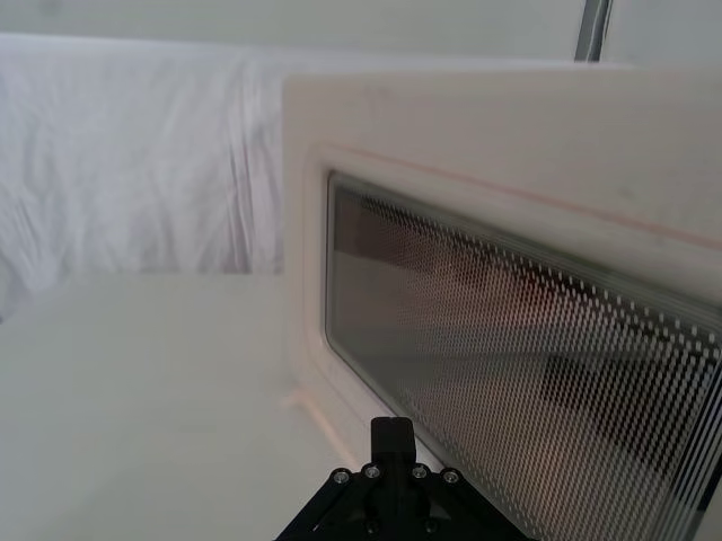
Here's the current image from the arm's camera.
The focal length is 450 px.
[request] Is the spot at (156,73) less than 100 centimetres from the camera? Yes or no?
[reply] yes
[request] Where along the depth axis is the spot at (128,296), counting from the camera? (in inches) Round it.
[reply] It's roughly 22 inches from the lens.
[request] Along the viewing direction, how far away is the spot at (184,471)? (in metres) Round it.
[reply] 0.31 metres from the camera.
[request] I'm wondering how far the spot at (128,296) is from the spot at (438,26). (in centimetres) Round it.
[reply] Somewhere around 71 centimetres.
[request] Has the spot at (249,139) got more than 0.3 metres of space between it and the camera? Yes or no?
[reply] yes
